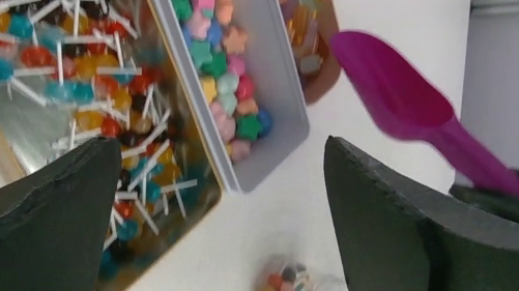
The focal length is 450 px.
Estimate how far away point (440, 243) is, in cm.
6.8
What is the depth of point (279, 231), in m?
0.45
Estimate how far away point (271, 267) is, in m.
0.45
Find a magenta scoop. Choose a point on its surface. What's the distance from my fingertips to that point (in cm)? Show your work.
Where the fingertips would meet: pixel (219, 146), depth: about 14.9 cm
Magenta scoop: pixel (410, 110), depth: about 35.6 cm
Ahead = object depth - fingertip depth = 35.6 - 14.9 = 20.7 cm
Right of the fingertips: about 15.0 cm
Down from the fingertips: about -0.3 cm
Distance = sqrt(ahead^2 + right^2 + down^2) = sqrt(20.7^2 + 15.0^2 + (-0.3)^2) = 25.6 cm
